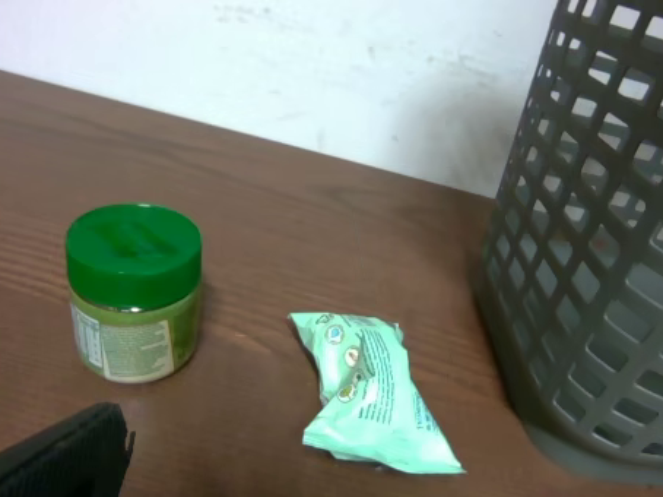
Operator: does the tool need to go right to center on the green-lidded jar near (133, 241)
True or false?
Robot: false
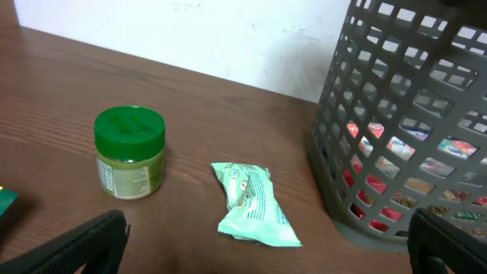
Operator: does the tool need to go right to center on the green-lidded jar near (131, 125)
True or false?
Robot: false
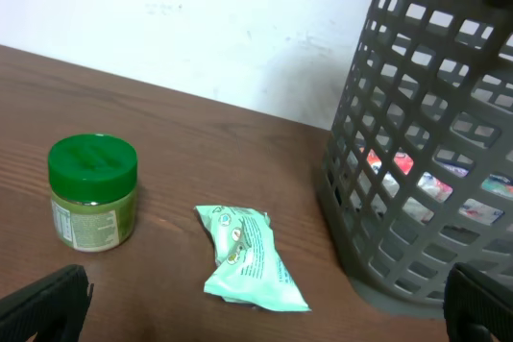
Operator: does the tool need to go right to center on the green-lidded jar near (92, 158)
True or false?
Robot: false
